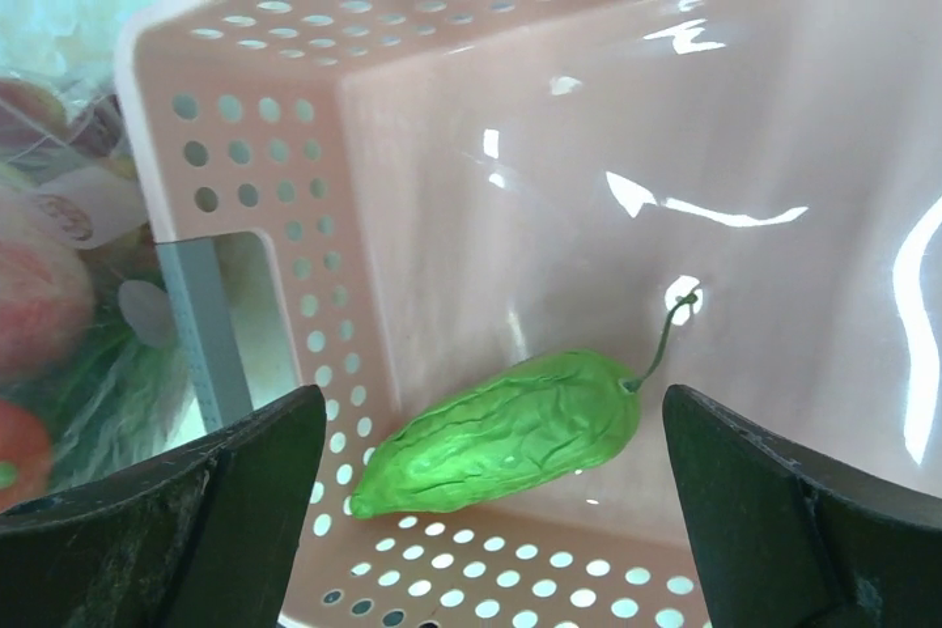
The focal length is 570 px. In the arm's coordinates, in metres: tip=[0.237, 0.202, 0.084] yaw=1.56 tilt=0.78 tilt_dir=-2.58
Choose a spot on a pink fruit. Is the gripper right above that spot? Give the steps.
Pink fruit: pixel (21, 275)
Going straight down, the gripper lands at: (587, 334)
Error right in the image: about -0.146 m
Error up in the image: about 0.025 m
Image right, in the arm's axes = (cos(yaw), sin(yaw)) = (cos(1.56), sin(1.56)) = (0.011, 1.000)
Image up, in the arm's axes = (-sin(yaw), cos(yaw)) = (-1.000, 0.011)
Move = error right * image right + error up * image up = -0.146 * (0.011, 1.000) + 0.025 * (-1.000, 0.011) = (-0.027, -0.146) m
New position = tip + move = (0.237, 0.202) + (-0.027, -0.146) = (0.210, 0.056) m
Distance to move = sqrt((-0.027)^2 + (-0.146)^2) = 0.148 m
Lined up (within 0.02 m)? 0.148 >= 0.02, so no
